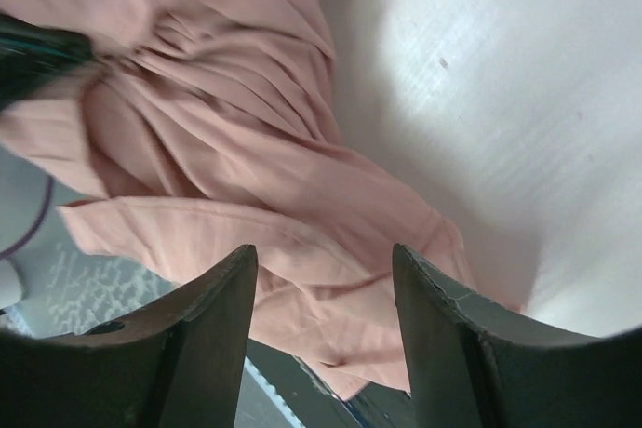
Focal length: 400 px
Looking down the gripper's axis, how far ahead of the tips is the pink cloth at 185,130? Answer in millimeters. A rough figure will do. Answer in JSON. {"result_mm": 71}
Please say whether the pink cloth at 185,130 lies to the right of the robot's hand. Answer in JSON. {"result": false}
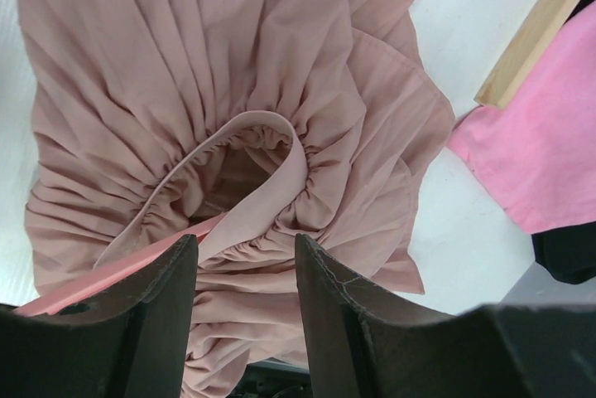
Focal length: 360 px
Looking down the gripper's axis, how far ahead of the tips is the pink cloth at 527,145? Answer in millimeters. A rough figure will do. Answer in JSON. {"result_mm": 183}
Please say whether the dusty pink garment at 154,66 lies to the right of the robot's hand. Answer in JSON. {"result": false}
